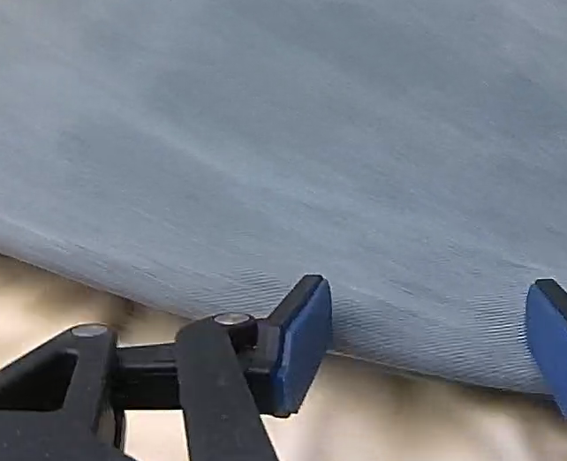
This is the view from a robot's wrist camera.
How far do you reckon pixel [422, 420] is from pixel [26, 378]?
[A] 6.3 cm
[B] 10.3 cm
[B]
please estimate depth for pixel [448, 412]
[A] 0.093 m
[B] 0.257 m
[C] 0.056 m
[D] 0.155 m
[D]
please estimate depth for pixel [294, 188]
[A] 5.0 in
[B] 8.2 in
[B]
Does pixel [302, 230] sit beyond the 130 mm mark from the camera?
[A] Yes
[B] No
[A]
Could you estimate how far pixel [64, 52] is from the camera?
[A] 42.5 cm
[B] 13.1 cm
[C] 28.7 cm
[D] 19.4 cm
[C]
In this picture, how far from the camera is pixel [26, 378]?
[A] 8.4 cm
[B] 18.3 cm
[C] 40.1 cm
[A]
